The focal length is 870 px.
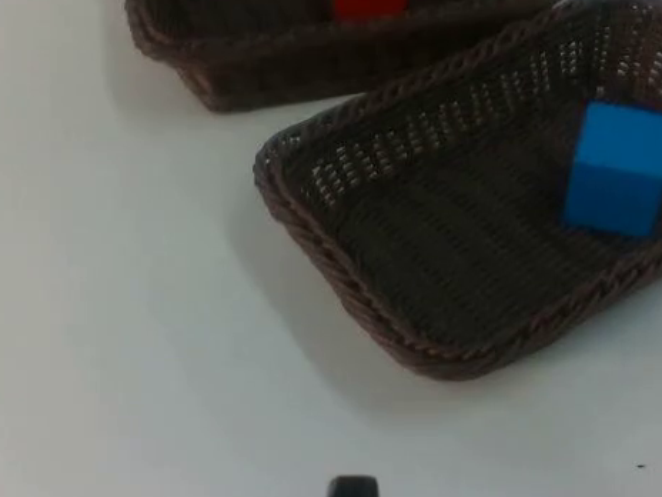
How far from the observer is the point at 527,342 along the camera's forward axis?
1.313 feet

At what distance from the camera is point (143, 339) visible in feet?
1.61

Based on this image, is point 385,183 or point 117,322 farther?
point 385,183

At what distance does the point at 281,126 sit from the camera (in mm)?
602

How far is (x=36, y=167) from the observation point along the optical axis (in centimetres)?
58.7

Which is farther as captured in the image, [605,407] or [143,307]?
[143,307]

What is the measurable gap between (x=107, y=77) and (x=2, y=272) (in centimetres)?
18.4

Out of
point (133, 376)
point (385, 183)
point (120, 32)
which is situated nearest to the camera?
point (133, 376)

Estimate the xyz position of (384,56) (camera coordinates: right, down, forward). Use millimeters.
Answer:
(35, -126, 586)

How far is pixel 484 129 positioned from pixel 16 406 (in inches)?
12.69

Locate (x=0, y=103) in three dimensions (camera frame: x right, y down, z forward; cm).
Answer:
(-23.2, -10.1, 63.2)

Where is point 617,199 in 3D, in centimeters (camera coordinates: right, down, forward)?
(15.8, -2.7, 48.5)

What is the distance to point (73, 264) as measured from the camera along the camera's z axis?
0.53 m

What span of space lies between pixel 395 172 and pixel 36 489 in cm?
27.0

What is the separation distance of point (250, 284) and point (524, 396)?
0.17 metres

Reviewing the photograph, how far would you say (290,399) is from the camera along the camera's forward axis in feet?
1.50

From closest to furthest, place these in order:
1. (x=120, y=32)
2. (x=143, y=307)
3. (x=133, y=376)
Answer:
1. (x=133, y=376)
2. (x=143, y=307)
3. (x=120, y=32)

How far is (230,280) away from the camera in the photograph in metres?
0.51

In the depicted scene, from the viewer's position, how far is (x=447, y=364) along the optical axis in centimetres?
39.4

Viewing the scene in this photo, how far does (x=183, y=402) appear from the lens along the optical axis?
0.46 metres

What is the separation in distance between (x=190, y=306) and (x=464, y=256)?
0.16 m

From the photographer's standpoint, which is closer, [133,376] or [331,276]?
[331,276]

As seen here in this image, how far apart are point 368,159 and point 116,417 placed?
209mm
